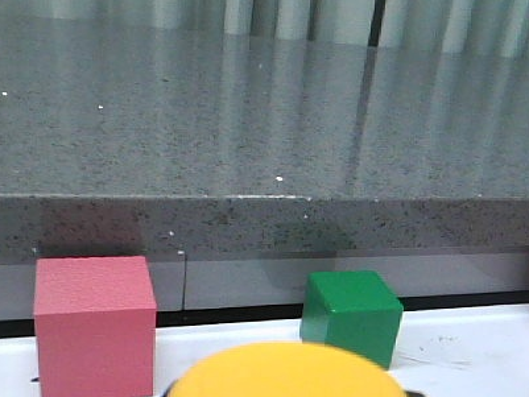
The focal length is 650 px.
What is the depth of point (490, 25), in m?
1.123
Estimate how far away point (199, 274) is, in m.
0.425
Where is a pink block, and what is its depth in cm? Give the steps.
Position in the image: (94, 301)
Edge pixels: (36, 333), (153, 329)
Size in pixels = sqrt((153 - 36)^2 + (333 - 329)^2) = 117 px
Actual size: about 5.8 cm
Depth = focal length * actual size / size in pixels = 650 * 5.8 / 117 = 32.2 cm
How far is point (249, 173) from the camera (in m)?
0.446
